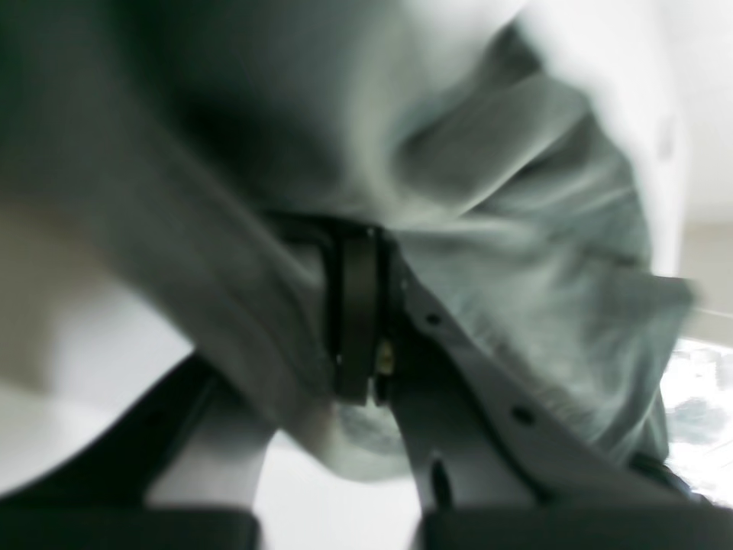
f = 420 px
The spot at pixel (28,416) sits 9.0 cm from the camera.
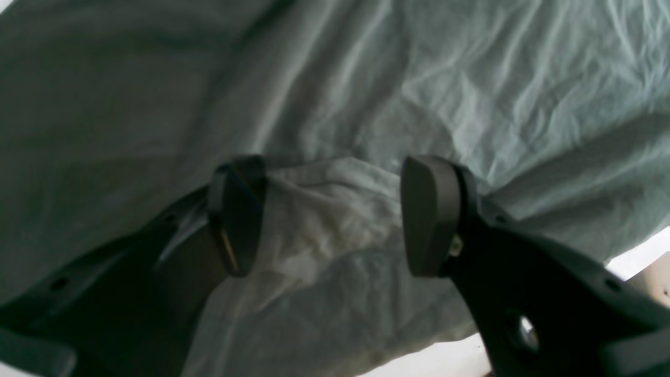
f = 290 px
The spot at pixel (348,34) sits 12.3 cm from the camera.
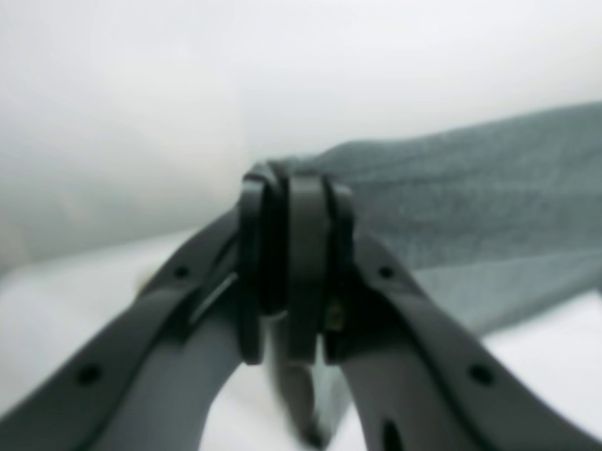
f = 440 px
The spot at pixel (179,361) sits 7.6 cm from the camera.
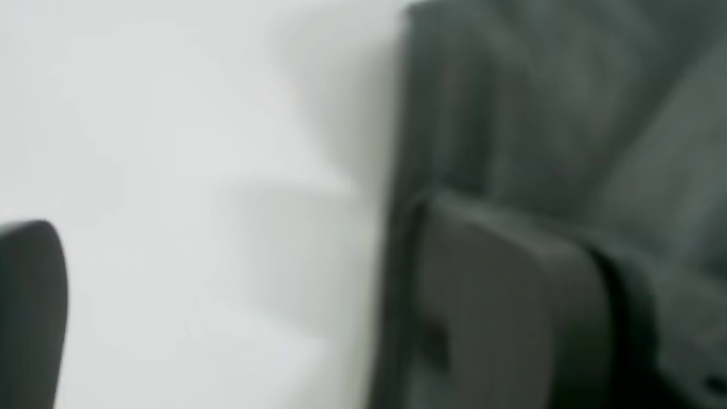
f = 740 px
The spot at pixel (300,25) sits 25.7 cm from the camera.
